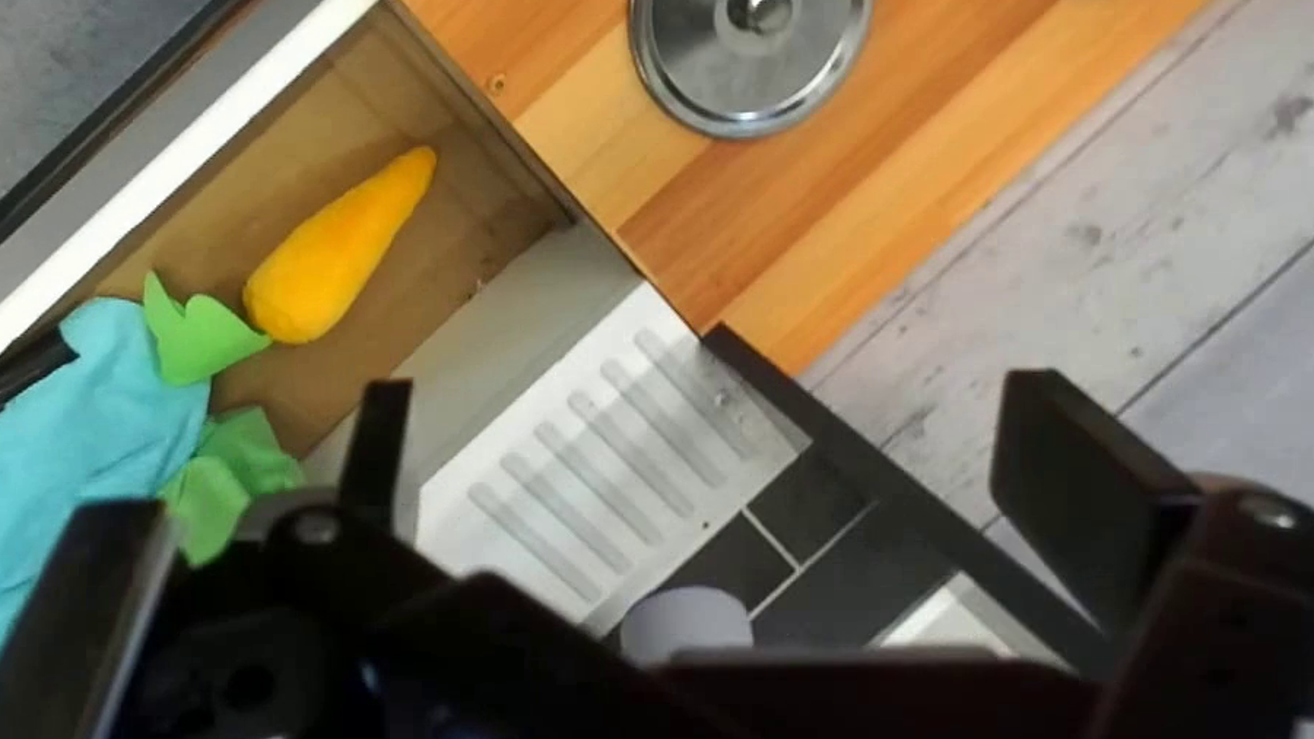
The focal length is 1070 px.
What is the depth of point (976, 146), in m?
0.452
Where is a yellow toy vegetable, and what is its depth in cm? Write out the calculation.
Location: (305, 282)
Edge pixels: (261, 329), (436, 155)
Span in the image = √((436 − 261)² + (329 − 155)²) = 247 px
Physical span ≈ 10.4 cm
Depth = focal length × physical span ÷ span in the image = 1070 × 10.4 ÷ 247 = 45.1 cm
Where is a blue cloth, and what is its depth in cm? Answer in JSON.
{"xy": [92, 435], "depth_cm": 43.8}
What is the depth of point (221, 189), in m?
0.447
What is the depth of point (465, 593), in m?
0.094
